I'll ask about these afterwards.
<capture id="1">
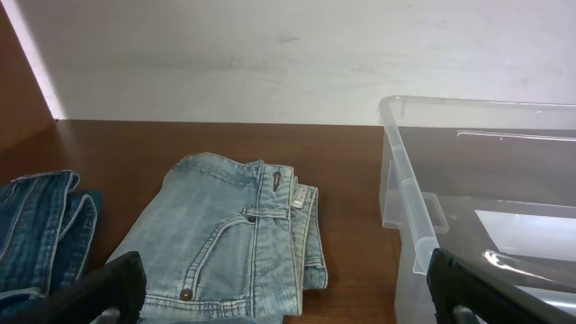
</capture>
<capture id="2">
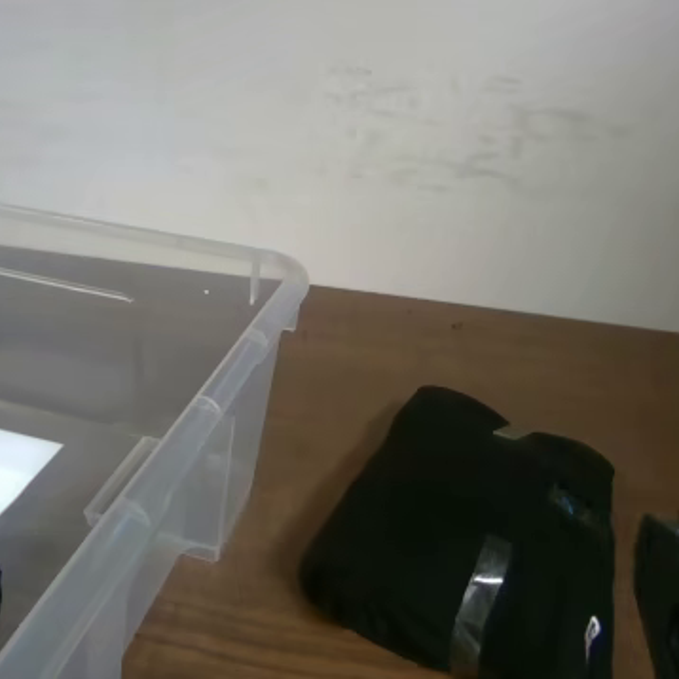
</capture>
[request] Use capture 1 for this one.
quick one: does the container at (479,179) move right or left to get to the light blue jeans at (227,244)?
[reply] left
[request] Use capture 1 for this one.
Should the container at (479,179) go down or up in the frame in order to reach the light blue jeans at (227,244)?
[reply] down
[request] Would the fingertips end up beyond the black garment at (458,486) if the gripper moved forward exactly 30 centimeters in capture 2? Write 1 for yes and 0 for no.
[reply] 1
